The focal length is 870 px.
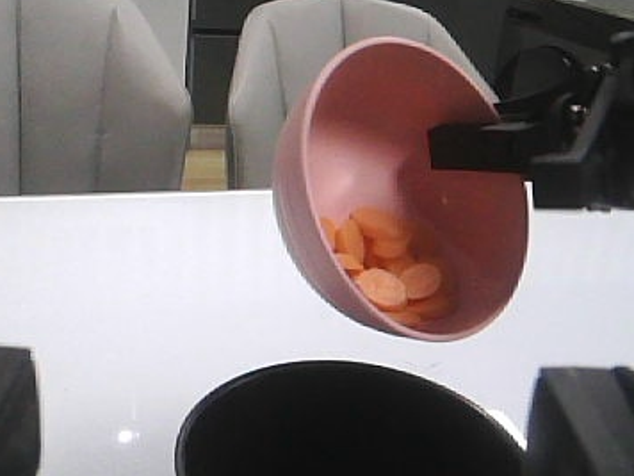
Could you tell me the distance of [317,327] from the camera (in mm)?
715

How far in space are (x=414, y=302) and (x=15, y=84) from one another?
1.064 meters

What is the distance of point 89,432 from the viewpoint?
21.76 inches

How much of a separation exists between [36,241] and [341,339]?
31.3 centimetres

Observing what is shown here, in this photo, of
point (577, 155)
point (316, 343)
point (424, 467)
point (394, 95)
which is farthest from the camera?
point (316, 343)

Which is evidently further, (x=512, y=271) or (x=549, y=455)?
(x=512, y=271)

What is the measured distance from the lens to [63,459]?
526mm

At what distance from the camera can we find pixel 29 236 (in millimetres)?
822

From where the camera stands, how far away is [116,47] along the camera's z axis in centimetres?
130.2

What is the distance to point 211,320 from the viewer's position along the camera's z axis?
706 millimetres

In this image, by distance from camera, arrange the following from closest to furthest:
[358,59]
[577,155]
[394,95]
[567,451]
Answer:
[567,451] → [577,155] → [358,59] → [394,95]

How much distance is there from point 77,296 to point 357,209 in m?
0.380

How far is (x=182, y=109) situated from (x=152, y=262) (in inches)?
21.20

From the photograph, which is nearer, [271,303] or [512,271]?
[512,271]

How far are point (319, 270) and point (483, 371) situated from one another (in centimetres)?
36.9

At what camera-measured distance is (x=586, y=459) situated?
0.283 feet

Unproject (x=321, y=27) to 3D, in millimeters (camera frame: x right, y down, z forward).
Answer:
(7, -347, 1432)

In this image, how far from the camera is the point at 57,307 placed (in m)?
0.698

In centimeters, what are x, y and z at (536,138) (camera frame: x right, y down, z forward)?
(9.5, -4.3, 38.1)

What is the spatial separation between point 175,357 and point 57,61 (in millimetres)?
800

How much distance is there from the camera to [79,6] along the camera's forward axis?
1.316 meters

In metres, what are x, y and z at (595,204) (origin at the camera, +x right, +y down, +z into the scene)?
(0.108, -0.013, 0.343)

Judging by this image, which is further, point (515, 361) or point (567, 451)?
point (515, 361)
